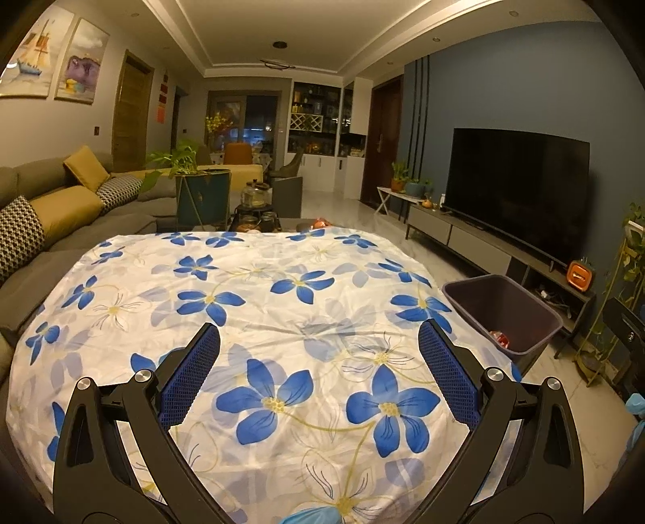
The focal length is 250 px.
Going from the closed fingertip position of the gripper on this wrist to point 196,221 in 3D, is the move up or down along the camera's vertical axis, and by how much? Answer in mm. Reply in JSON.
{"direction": "up", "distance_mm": 138}

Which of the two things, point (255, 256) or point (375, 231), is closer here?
point (255, 256)

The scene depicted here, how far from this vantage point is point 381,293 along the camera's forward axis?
352 millimetres

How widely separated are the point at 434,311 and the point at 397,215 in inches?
120.21

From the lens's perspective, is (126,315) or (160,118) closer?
(126,315)

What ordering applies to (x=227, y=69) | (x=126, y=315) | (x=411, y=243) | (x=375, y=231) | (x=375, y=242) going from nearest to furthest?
(x=126, y=315) → (x=375, y=242) → (x=411, y=243) → (x=375, y=231) → (x=227, y=69)

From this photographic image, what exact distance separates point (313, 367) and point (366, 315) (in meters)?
0.107

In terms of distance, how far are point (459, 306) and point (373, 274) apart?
16.0 centimetres

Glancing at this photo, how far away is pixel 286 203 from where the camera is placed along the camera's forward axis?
2148 millimetres

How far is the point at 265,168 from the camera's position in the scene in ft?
10.636

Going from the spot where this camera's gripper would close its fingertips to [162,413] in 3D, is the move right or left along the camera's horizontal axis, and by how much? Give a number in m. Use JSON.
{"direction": "left", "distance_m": 0.050}

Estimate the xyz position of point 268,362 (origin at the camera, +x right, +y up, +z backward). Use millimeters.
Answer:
(-54, -109, -236)

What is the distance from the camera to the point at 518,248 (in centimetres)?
132.3

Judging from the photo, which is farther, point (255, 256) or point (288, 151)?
point (288, 151)

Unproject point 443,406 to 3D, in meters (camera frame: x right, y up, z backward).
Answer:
(0.122, -0.148, -0.189)

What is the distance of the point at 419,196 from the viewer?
2507mm

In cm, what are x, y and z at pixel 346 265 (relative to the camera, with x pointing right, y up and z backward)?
(4.5, -1.3, -42.6)

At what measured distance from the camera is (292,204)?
2204mm

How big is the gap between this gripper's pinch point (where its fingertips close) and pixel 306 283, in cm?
24.3

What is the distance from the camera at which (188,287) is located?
33.2cm

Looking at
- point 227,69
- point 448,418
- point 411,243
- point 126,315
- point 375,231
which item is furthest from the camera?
point 227,69

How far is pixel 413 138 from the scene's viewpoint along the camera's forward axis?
2.780 meters

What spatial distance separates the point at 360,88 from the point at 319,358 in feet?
15.562

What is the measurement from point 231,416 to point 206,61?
4.954 m

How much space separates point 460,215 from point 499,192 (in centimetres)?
57.4

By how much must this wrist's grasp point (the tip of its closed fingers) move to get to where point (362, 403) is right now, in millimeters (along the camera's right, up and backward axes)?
(39, -103, -70)

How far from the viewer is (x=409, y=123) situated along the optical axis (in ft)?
9.164
